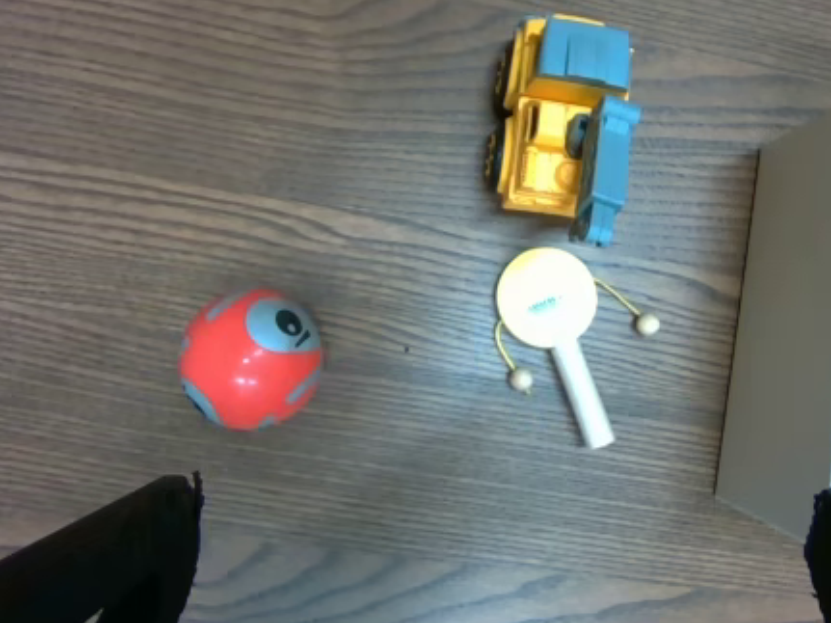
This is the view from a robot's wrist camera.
Taking horizontal pixel position as a number rising toward the right, does the red ball score lower than the yellow toy truck?
yes

If you scanned the image starting at its right edge, which would you reach last, the red ball or the yellow toy truck?
the red ball

Suppose a haze effect is added that grows stronger toward the top of the picture; which of the yellow toy truck or the red ball looks hazier?
the yellow toy truck

